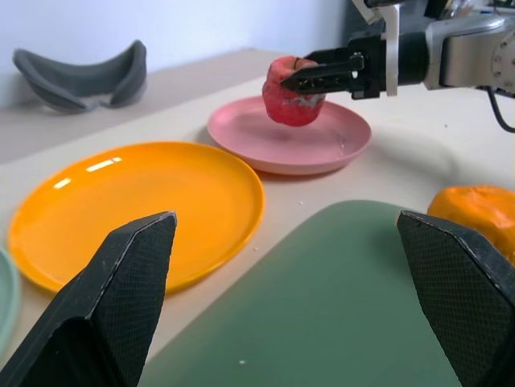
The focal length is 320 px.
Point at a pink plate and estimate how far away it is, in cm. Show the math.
Pixel: (320, 147)
Opposite edges: (209, 130), (367, 143)
Size in pixels = √((367 - 209)² + (143 - 130)²) = 159 px
True size ≈ 17.7 cm
Depth = focal length × true size / size in pixels = 320 × 17.7 / 159 = 35.6 cm
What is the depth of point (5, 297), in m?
0.19
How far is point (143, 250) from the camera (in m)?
0.08
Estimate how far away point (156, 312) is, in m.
0.08
